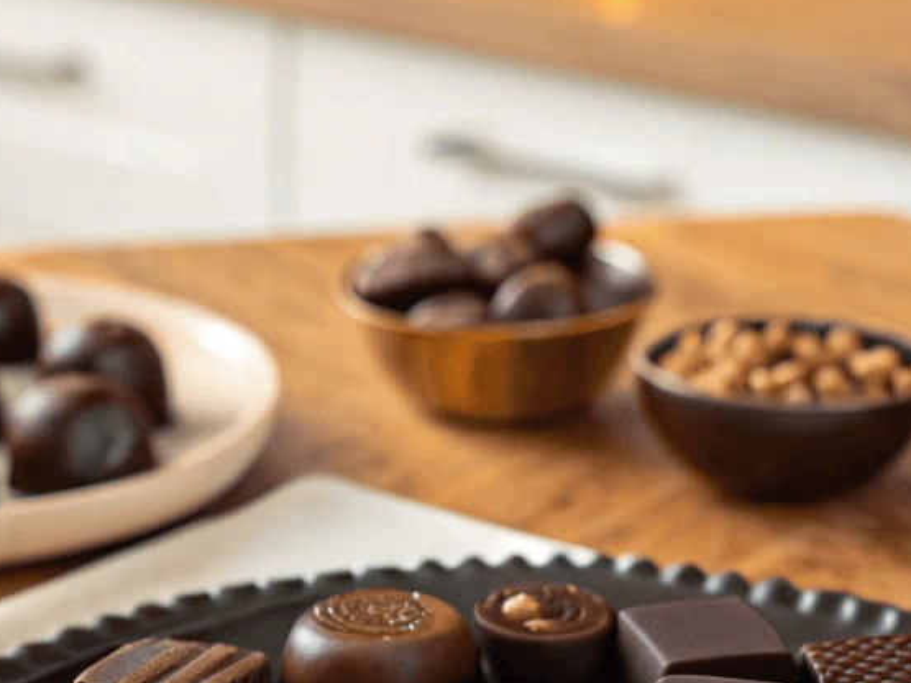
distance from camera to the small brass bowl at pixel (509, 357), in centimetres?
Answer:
Roughly 74.7cm
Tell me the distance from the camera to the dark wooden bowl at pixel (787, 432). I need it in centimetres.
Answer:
Roughly 70.1cm
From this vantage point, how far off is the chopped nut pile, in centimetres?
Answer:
Roughly 72.5cm
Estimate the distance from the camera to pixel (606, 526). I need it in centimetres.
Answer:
Roughly 71.2cm
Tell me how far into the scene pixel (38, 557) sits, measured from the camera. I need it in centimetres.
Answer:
Roughly 68.5cm
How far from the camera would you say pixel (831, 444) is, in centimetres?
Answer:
Roughly 70.5cm
